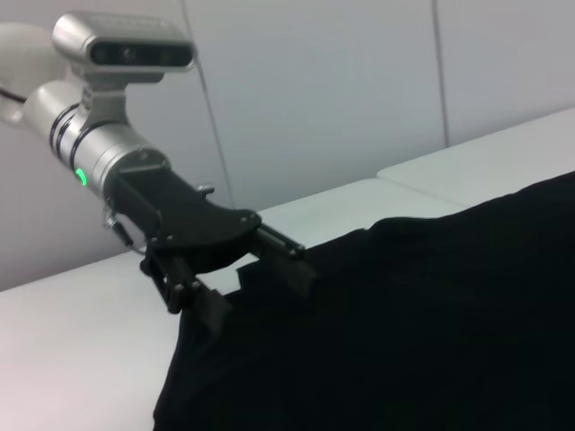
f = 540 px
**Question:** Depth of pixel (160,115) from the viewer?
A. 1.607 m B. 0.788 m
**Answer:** B

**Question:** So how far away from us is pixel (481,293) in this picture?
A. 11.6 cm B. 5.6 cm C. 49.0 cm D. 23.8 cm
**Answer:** C

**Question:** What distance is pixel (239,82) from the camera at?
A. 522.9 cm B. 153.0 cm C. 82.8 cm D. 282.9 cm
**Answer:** C

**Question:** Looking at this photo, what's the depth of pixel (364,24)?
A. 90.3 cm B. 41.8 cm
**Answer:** A

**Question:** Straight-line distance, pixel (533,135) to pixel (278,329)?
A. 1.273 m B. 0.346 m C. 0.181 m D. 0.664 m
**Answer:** D

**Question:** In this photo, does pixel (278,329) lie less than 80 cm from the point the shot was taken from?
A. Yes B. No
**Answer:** A

